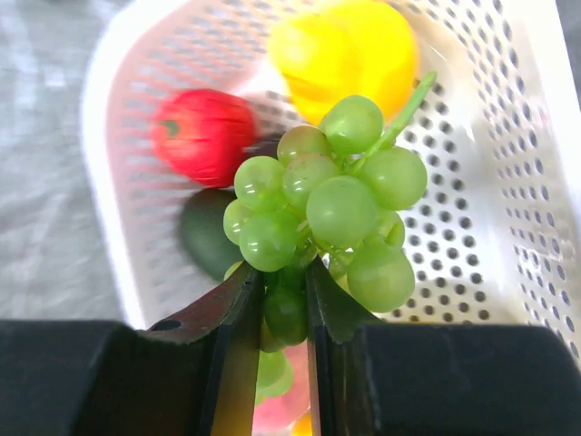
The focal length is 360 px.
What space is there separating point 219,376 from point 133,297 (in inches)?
7.05

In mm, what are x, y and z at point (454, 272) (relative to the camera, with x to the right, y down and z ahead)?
(100, 36, 227)

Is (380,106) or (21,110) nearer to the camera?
(380,106)

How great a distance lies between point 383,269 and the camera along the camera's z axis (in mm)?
118

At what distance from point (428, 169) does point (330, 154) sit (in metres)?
0.12

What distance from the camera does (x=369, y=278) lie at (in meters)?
0.12

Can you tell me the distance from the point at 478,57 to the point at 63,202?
38.4 cm

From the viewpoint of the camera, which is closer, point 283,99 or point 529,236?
point 529,236

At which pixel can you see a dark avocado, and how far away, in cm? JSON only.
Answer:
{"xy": [204, 238], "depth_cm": 22.9}

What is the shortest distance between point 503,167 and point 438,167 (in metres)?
0.04

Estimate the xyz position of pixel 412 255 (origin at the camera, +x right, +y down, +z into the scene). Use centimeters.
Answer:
(7.6, 2.6, 23.5)

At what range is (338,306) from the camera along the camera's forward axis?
0.286 feet

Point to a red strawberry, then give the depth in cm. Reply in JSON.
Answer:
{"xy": [204, 136], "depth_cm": 21.1}

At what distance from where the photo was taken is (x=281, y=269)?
125mm

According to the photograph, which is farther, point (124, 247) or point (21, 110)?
point (21, 110)

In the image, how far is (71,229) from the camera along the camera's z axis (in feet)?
1.19

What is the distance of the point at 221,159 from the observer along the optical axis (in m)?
0.22

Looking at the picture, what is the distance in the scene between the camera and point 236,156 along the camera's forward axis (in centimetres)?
22.7

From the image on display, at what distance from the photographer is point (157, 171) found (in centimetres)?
24.5

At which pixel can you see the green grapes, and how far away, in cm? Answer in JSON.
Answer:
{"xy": [331, 204], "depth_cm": 10.2}
